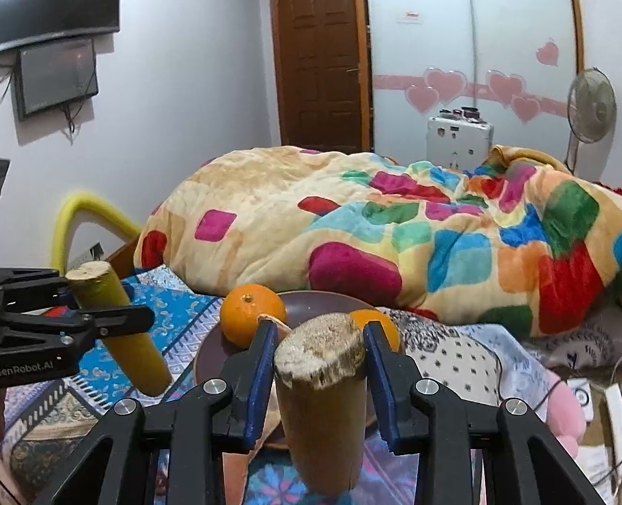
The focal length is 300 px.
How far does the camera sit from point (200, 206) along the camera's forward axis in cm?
71.8

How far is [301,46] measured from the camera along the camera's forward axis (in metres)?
2.252

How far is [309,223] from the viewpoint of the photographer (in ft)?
2.015

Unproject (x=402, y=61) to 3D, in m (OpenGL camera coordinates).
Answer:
(0.587, 1.249, -1.619)

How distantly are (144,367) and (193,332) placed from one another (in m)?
0.153

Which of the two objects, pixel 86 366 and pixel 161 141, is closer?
pixel 86 366

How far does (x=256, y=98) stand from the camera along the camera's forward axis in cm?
243.4

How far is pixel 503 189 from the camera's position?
75.5 cm

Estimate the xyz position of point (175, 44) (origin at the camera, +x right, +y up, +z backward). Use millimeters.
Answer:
(-840, 1281, -1392)

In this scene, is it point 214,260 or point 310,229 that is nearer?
point 310,229

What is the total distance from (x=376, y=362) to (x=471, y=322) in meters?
0.428

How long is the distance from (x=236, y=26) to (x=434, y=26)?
1.524 m

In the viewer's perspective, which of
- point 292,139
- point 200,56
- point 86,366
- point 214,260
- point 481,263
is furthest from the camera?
point 292,139

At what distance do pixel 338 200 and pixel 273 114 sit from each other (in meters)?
2.324

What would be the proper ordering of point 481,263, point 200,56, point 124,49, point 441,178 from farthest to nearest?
point 200,56 > point 124,49 > point 441,178 > point 481,263

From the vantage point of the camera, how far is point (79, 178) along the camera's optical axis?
3.427 feet

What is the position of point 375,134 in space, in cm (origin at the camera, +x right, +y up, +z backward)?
(43.6, 81.1, -193.5)

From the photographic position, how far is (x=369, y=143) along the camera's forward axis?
1969mm

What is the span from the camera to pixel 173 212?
73.6 centimetres

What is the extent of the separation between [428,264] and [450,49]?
176.6 cm

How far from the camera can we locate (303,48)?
7.413 feet

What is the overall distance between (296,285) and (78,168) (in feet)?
4.043

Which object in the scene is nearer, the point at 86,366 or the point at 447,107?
the point at 86,366
